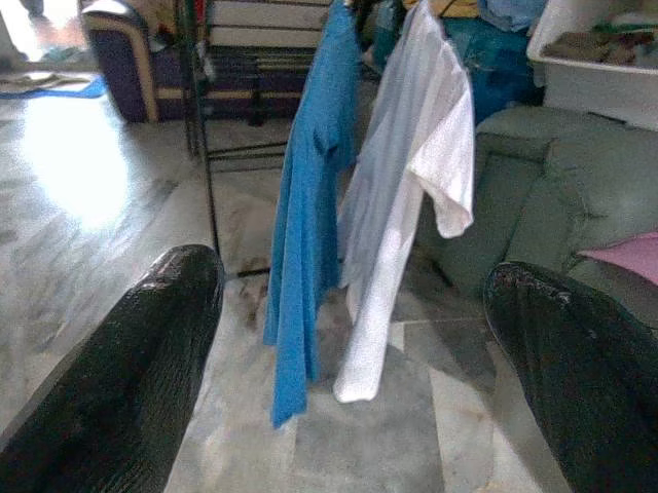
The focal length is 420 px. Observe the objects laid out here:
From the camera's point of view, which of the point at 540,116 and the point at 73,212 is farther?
the point at 73,212

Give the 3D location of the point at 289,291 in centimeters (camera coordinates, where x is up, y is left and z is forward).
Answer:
(-6.1, 6.0, 58.9)

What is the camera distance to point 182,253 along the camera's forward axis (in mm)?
91

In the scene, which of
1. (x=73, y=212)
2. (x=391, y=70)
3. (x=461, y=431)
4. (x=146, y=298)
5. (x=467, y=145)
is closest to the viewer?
(x=146, y=298)

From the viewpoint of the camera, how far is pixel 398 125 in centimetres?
64.3

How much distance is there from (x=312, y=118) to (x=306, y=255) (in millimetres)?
188

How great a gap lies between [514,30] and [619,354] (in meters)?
1.147

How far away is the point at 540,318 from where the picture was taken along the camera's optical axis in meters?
0.080

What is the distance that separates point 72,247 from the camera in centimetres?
125.1

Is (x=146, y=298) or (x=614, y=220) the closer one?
(x=146, y=298)

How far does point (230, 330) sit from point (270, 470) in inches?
14.32

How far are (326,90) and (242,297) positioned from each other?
71.2 centimetres

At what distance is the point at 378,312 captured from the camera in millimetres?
714

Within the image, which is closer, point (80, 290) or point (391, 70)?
point (391, 70)

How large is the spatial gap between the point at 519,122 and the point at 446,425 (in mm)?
674

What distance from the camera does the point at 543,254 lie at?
86.3cm

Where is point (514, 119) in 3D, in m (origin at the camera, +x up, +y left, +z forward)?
(0.281, -0.399, 0.916)

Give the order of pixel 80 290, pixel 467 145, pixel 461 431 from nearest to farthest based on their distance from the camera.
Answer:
1. pixel 467 145
2. pixel 461 431
3. pixel 80 290

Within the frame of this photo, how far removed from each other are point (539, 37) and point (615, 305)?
1091mm

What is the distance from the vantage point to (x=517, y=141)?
88.6 centimetres

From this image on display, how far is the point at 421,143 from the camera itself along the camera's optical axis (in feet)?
1.826

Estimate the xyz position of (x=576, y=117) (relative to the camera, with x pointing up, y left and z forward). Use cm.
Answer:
(28.0, -52.4, 89.7)

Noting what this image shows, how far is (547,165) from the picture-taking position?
82.9 cm
